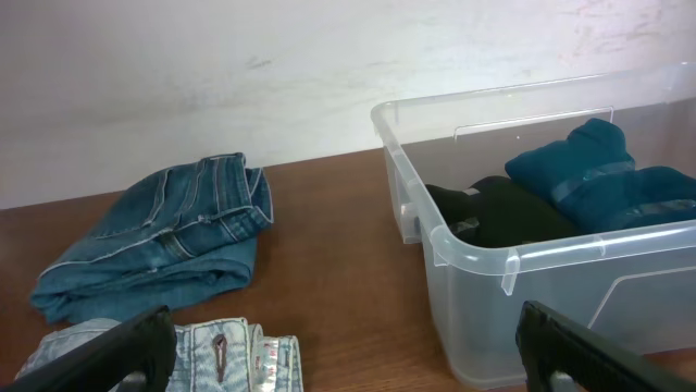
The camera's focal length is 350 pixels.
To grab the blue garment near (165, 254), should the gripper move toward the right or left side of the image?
left
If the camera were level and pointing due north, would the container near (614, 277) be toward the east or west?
east
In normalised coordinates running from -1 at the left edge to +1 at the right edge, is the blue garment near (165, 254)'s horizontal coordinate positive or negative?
negative
